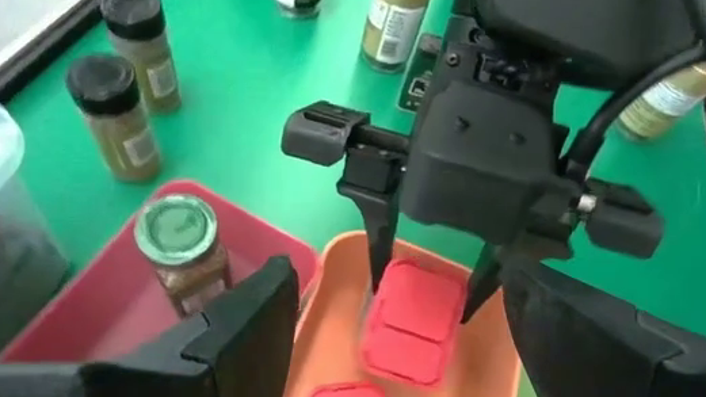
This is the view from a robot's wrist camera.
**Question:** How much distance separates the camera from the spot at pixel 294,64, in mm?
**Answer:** I'd estimate 492 millimeters.

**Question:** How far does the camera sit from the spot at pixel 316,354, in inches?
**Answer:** Roughly 13.0 inches.

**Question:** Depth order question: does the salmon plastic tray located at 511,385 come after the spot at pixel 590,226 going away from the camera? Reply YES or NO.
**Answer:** YES

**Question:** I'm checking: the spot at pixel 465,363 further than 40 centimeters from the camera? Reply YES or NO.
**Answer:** NO

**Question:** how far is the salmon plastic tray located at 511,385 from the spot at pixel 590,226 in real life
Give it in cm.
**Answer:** Around 12.8 centimeters, point to point.

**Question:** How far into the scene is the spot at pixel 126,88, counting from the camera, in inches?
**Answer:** Its depth is about 11.9 inches.

